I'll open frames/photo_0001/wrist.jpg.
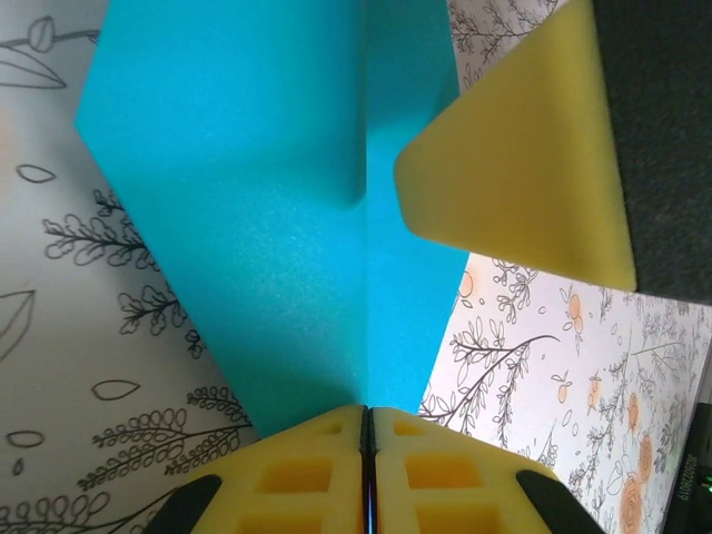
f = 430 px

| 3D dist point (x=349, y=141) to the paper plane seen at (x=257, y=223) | 0.029 m |
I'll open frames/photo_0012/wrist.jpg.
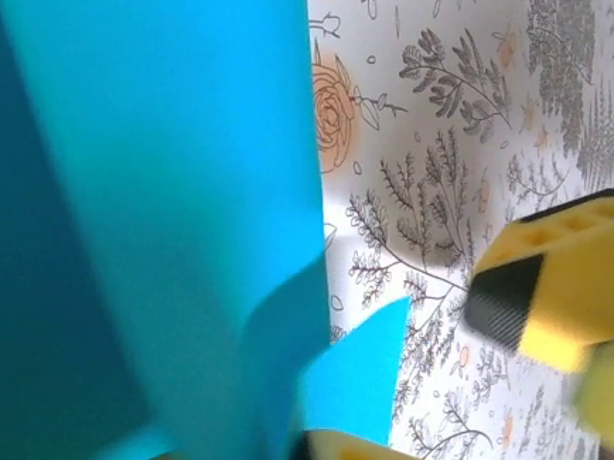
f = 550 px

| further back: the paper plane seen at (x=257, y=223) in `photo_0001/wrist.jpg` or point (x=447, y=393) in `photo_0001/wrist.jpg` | Point (x=447, y=393) in `photo_0001/wrist.jpg` |
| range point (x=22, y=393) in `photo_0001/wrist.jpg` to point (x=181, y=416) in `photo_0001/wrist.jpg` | 0.025 m |
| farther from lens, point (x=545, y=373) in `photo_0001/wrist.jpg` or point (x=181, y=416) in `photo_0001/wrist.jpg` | Point (x=545, y=373) in `photo_0001/wrist.jpg` |
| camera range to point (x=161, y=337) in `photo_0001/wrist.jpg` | 0.079 m |
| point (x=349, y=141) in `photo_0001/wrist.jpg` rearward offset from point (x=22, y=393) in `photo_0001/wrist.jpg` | 0.033 m |
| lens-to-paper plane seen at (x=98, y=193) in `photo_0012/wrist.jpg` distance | 0.099 m |
